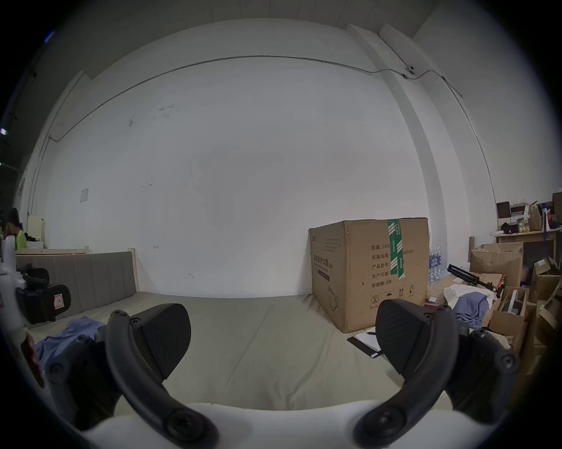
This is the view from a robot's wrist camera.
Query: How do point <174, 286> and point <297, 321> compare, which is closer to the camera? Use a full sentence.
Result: From the camera's viewpoint, the closer of point <174, 286> and point <297, 321> is point <297, 321>.
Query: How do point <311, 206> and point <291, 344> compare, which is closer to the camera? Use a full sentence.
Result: From the camera's viewpoint, the closer of point <311, 206> and point <291, 344> is point <291, 344>.
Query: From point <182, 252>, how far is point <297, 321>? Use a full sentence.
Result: The distance separating point <182, 252> and point <297, 321> is roughly 98.2 centimeters.
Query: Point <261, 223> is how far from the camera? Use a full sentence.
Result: Seen from the camera, point <261, 223> lies at a depth of 122.7 centimeters.
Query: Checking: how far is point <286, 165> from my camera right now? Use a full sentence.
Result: In this image, the depth of point <286, 165> is roughly 128.3 centimeters.
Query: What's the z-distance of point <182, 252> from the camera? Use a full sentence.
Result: Point <182, 252> is at a depth of 115.4 centimeters.
